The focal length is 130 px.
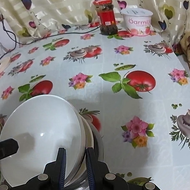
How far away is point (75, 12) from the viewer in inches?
19.71

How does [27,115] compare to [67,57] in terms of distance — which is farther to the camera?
[67,57]

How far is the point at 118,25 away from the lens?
50.2cm

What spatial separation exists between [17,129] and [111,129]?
15.1 cm

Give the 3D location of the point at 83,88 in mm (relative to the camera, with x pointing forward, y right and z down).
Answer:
(293, -25, -15)

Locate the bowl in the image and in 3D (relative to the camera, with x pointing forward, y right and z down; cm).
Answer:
(42, 135), at (16.0, -7.1, 5.3)

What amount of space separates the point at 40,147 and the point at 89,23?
573 mm

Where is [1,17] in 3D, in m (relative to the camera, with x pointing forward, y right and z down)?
(0.477, -0.459, -0.453)

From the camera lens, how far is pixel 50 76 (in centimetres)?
34.8

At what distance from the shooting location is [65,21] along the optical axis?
53.1 centimetres

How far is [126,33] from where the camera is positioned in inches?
17.36

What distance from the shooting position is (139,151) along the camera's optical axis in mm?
185

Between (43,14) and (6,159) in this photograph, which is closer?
(6,159)

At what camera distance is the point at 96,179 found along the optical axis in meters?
0.071

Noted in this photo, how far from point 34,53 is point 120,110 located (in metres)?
0.434

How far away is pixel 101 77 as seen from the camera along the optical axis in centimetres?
30.6

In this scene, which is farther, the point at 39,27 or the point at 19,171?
the point at 39,27

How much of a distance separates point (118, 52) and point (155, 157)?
0.291 metres
